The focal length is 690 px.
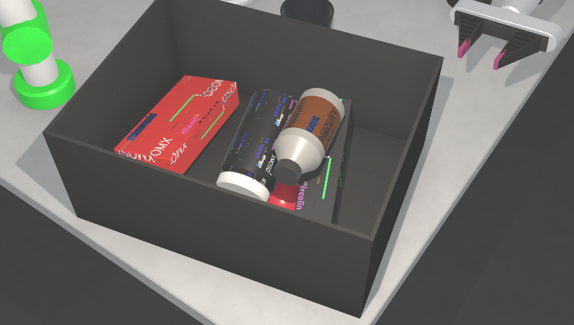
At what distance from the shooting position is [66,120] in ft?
2.705

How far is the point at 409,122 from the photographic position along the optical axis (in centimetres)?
97.5

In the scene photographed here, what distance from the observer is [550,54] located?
1.130 meters

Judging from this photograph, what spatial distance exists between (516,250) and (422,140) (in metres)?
1.065

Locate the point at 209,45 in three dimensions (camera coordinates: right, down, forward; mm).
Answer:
(-115, -174, 1017)

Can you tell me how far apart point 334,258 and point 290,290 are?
0.119 metres

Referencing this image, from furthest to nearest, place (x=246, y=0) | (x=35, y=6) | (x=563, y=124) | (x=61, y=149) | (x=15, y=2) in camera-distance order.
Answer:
(x=563, y=124), (x=246, y=0), (x=35, y=6), (x=15, y=2), (x=61, y=149)

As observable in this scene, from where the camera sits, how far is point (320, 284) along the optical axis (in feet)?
2.635

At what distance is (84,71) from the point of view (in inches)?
43.60

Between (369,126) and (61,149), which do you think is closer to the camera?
(61,149)

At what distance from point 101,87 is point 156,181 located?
0.592 feet

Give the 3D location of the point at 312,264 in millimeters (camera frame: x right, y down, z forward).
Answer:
(29, 115, 776)

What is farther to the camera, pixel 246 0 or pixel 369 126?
pixel 246 0

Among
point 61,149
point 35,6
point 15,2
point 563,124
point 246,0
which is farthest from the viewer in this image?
point 563,124

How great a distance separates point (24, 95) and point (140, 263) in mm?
343

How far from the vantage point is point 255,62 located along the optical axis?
1.007 m

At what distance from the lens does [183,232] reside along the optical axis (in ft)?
2.752

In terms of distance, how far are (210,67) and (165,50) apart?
0.250ft

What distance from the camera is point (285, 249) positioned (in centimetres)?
77.5

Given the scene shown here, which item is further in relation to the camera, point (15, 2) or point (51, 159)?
point (51, 159)

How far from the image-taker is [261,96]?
33.77 inches

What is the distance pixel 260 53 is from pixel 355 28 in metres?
0.251

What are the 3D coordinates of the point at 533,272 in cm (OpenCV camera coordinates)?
(66.0, 29.5, 183.7)
